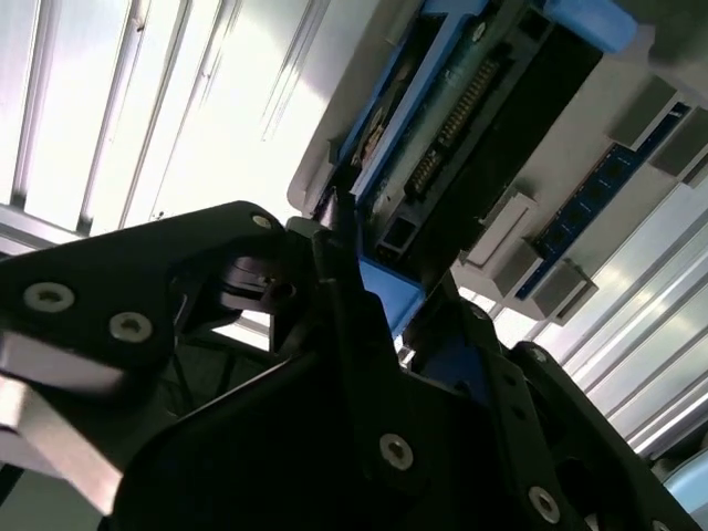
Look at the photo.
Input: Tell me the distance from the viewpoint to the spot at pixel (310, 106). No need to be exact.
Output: 25 cm
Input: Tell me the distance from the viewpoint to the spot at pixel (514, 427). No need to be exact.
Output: 8 cm
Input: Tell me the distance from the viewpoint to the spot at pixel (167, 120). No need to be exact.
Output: 25 cm
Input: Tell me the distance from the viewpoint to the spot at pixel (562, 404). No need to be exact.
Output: 10 cm
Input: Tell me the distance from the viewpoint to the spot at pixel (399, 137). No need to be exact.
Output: 13 cm
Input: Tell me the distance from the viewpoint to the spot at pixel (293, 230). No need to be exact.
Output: 12 cm
